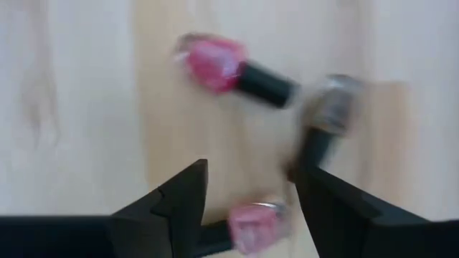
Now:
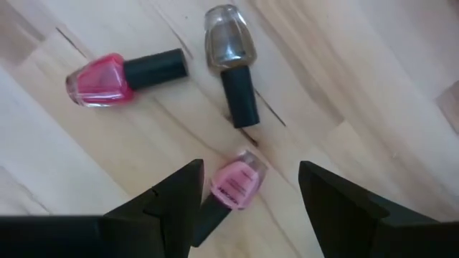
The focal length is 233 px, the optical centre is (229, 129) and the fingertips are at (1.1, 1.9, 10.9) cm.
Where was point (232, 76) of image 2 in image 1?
[317, 137]
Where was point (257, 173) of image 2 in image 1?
[280, 227]
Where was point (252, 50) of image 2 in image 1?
[347, 129]
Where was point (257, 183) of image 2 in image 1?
[276, 236]
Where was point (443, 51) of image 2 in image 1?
out of view
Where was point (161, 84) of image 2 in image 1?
[254, 96]
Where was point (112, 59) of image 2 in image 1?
[236, 51]
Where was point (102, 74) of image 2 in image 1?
[218, 56]
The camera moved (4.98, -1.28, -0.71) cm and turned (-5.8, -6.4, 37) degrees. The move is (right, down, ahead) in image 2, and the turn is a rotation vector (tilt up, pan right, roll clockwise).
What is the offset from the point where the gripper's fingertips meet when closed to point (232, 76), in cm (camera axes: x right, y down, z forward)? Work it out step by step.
Same point in image 1: (317, 137)
Lens distortion: small
Without the rotation = (317, 137) rotated by (5.8, 6.4, -37) degrees = (326, 48)
Shift in x = 326 - 232 = 94 px
Pixels from centre = 326 - 229 = 97 px
Depth = (focal length · move right - pixels from centre · move ahead) / shift = (233 · 4.98 - 97 · (-0.71)) / 94 = (1160.34 - (-68.87)) / 94 = 1229.21 / 94 = 13.1 cm
Right of the camera = (x - centre x) · depth / focal length = (232 - 229) · 13.1 / 233 = 0.2 cm
Down from the camera = (y - centre y) · depth / focal length = (76 - 129) · 13.1 / 233 = -3.0 cm
From the fingertips = (right, down, depth) - fingertips = (0.2, -3.0, 13.1) - (1.1, 1.9, 10.9) = (-0.9, -4.9, 2.2) cm
If I closed now, would that point be between the fingertips? no
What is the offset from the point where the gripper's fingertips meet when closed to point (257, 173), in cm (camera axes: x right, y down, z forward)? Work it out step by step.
Same point in image 1: (280, 227)
Lens distortion: small
Without the rotation = (280, 227) rotated by (5.8, 6.4, -37) degrees = (347, 147)
Shift in x = 347 - 257 = 90 px
Pixels from centre = 347 - 229 = 118 px
Depth = (focal length · move right - pixels from centre · move ahead) / shift = (233 · 4.98 - 118 · (-0.71)) / 90 = (1160.34 - (-83.78)) / 90 = 1244.12 / 90 = 13.8 cm
Right of the camera = (x - centre x) · depth / focal length = (257 - 229) · 13.8 / 233 = 1.7 cm
Down from the camera = (y - centre y) · depth / focal length = (173 - 129) · 13.8 / 233 = 2.6 cm
From the fingertips = (right, down, depth) - fingertips = (1.7, 2.6, 13.8) - (1.1, 1.9, 10.9) = (0.6, 0.7, 2.9) cm
If I closed now, would that point be between the fingertips? no
